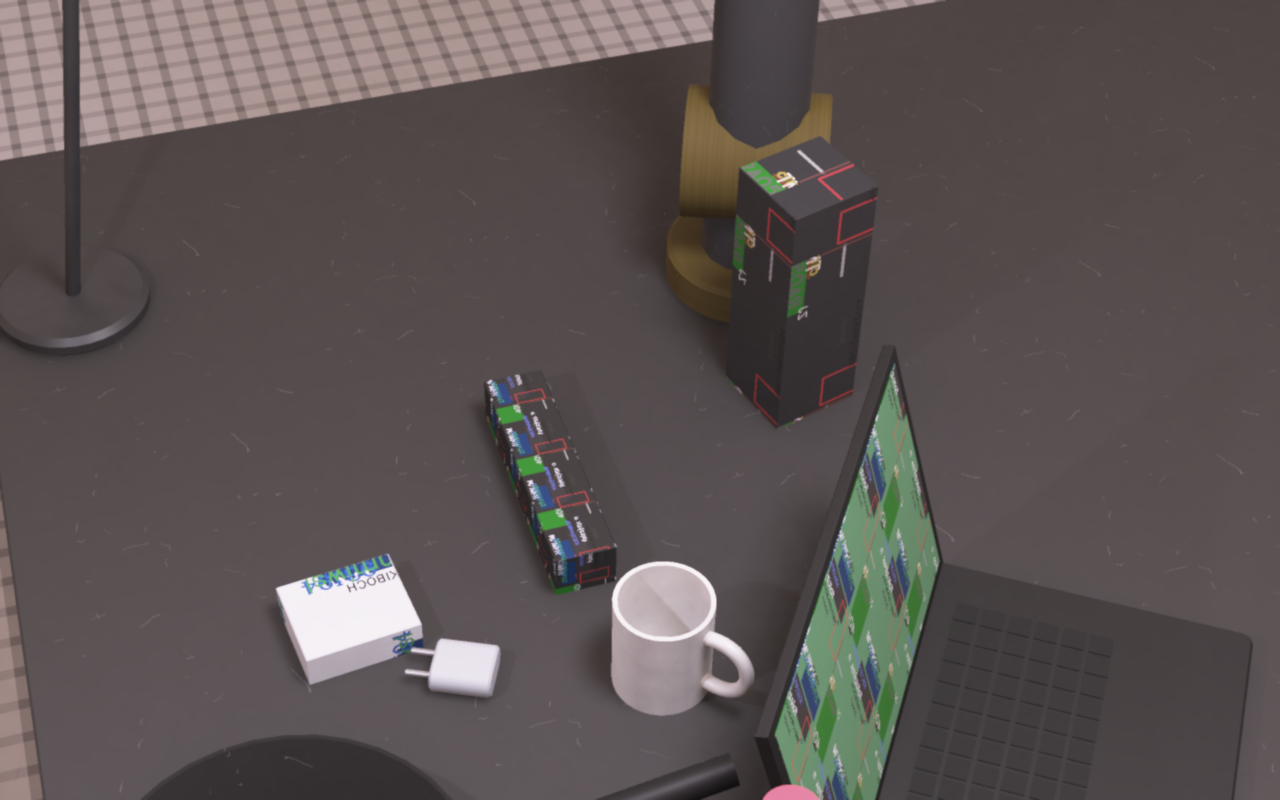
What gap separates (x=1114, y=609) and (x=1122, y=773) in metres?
0.142

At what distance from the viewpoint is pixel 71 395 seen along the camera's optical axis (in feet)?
5.359

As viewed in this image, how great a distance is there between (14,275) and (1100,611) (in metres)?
0.899

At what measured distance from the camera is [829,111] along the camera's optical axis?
63.92 inches

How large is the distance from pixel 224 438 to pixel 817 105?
1.719 ft

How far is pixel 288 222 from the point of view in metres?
1.789

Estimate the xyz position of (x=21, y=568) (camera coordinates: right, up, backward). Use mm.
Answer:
(-444, -121, -1506)

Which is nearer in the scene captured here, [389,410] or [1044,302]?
[389,410]

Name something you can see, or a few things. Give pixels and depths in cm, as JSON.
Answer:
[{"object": "box", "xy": [550, 483], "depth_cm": 152.3}]

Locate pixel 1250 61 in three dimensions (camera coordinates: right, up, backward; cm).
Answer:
(57.7, 32.0, -198.5)

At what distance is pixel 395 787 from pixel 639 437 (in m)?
0.381

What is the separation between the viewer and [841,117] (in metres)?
1.910

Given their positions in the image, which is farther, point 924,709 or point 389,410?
point 389,410

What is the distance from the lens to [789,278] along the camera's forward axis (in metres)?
1.512

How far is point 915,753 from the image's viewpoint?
54.68 inches

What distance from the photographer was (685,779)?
1301 millimetres

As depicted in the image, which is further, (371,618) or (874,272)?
(874,272)

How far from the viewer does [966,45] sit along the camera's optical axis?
1995 millimetres
